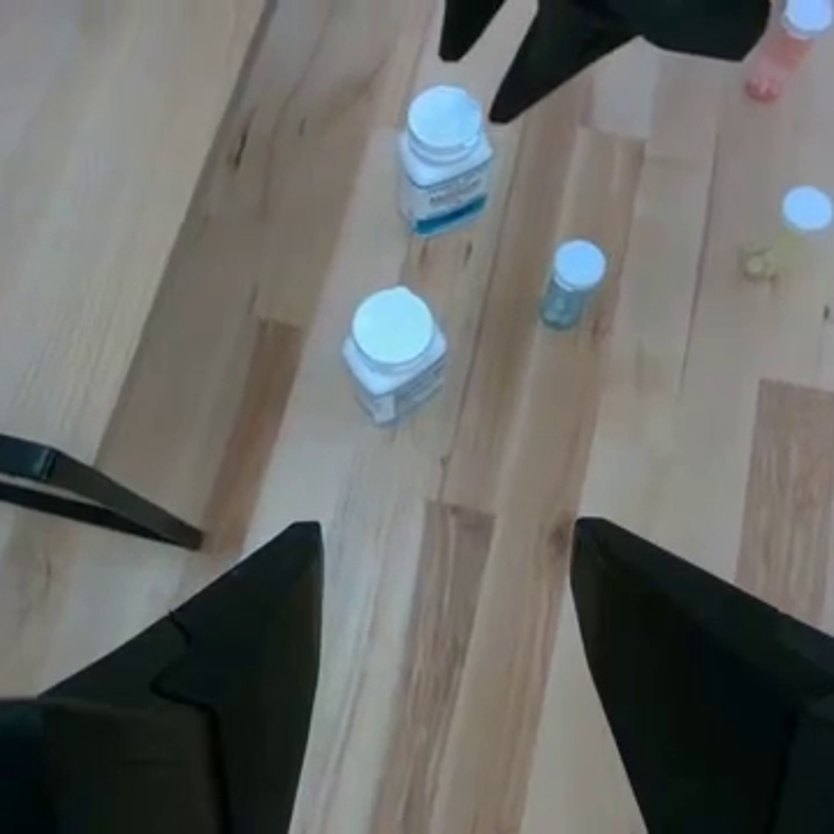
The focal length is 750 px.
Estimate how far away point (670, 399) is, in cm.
43.4
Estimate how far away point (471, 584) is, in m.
0.408
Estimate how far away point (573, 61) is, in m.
0.308
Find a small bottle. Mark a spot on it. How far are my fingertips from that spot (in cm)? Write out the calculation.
Where the fingertips would meet: pixel (447, 557), depth ≈ 11.0 cm
Small bottle: pixel (445, 147), depth ≈ 39.4 cm
Ahead = object depth − fingertip depth = 39.4 − 11.0 = 28.4 cm
Right of the fingertips ≈ 2.6 cm
Down from the fingertips ≈ -16.5 cm
Distance = √(ahead² + right² + down²) = √(28.4² + 2.6² + (-16.5)²) = 32.9 cm
